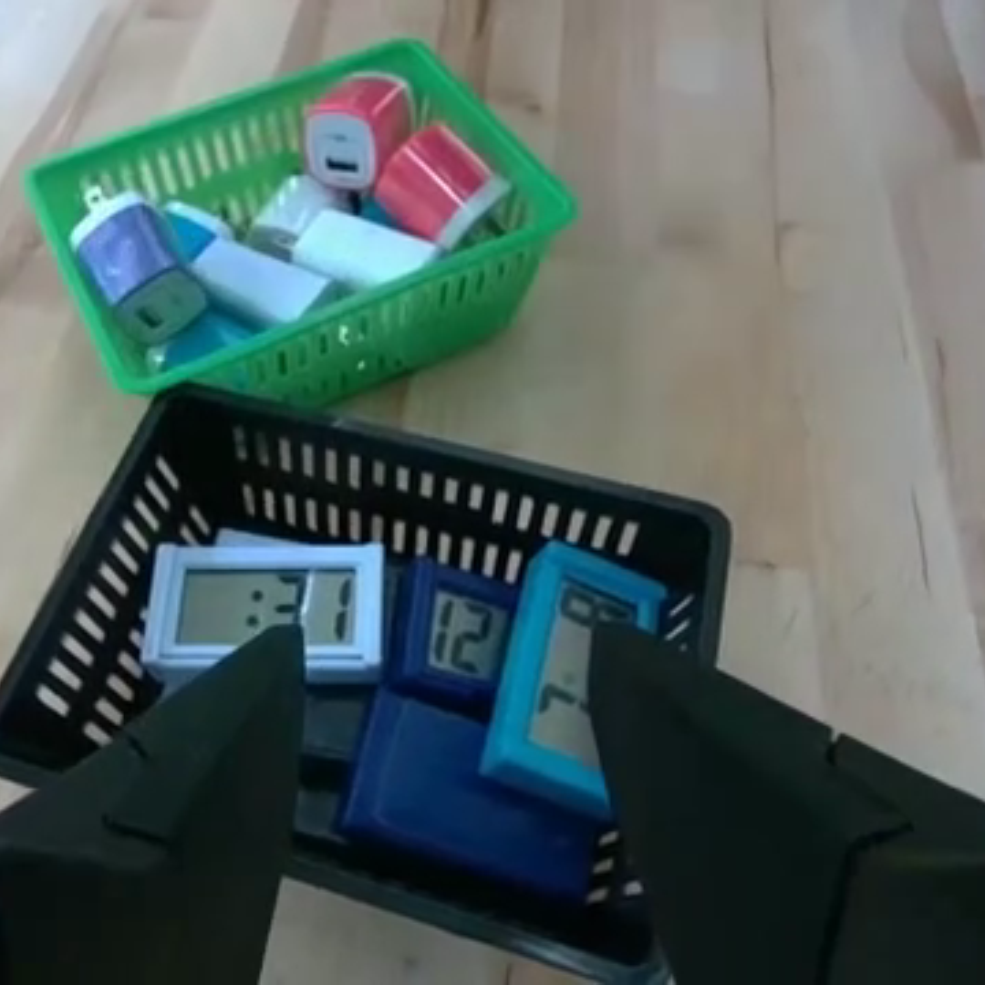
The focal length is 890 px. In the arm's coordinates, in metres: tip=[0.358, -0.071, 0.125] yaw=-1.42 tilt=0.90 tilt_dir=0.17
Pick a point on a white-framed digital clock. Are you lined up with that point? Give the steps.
White-framed digital clock: at (269, 603)
Going straight down, the gripper lands at: (431, 838)
Offset right in the image ≈ -0.041 m
Offset up in the image ≈ 0.061 m
Image right, in the arm's axes = (cos(yaw), sin(yaw)) = (cos(-1.42), sin(-1.42)) = (0.150, -0.989)
Image up, in the arm's axes = (-sin(yaw), cos(yaw)) = (0.989, 0.150)
Move = offset right × image right + offset up × image up = -0.041 × (0.150, -0.989) + 0.061 × (0.989, 0.150) = (0.054, 0.050) m
Target = tip + move = (0.358, -0.071) + (0.054, 0.050) = (0.412, -0.021) m
Distance to move = √(0.054² + 0.050²) = 0.074 m
Lined up (within 0.02 m)? 0.074 ≥ 0.02, so no
